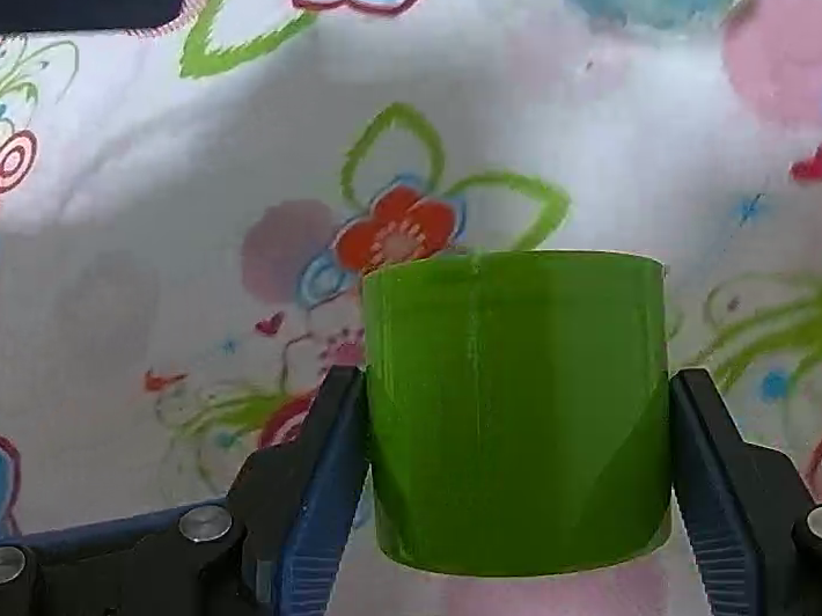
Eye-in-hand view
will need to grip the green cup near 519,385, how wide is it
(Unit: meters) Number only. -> 0.045
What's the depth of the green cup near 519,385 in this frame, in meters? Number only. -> 0.096
